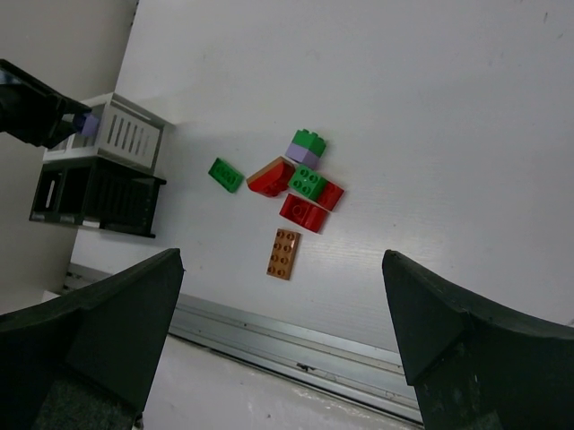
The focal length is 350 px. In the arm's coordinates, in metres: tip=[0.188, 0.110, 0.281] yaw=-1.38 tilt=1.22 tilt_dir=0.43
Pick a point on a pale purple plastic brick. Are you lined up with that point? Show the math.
Pale purple plastic brick: pixel (296, 152)
Where the gripper would land if it went straight down: (430, 289)
Error right in the image ≈ -0.141 m
Error up in the image ≈ 0.175 m
Image right, in the arm's axes = (cos(yaw), sin(yaw)) = (cos(-1.38), sin(-1.38)) = (0.190, -0.982)
Image up, in the arm's axes = (-sin(yaw), cos(yaw)) = (0.982, 0.190)
Move = error right × image right + error up × image up = -0.141 × (0.190, -0.982) + 0.175 × (0.982, 0.190) = (0.145, 0.172) m
Target = tip + move = (0.188, 0.110) + (0.145, 0.172) = (0.333, 0.282) m
Length of the move = √(0.145² + 0.172²) = 0.225 m
Lined up (within 0.02 m)? 0.225 ≥ 0.02, so no
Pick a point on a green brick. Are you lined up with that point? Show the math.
Green brick: pixel (221, 172)
Where the gripper would land if it went straight down: (430, 289)
Error right in the image ≈ -0.291 m
Error up in the image ≈ 0.187 m
Image right, in the arm's axes = (cos(yaw), sin(yaw)) = (cos(-1.38), sin(-1.38)) = (0.190, -0.982)
Image up, in the arm's axes = (-sin(yaw), cos(yaw)) = (0.982, 0.190)
Move = error right × image right + error up × image up = -0.291 × (0.190, -0.982) + 0.187 × (0.982, 0.190) = (0.128, 0.321) m
Target = tip + move = (0.188, 0.110) + (0.128, 0.321) = (0.316, 0.431) m
Length of the move = √(0.128² + 0.321²) = 0.346 m
Lined up (within 0.02 m)? 0.346 ≥ 0.02, so no
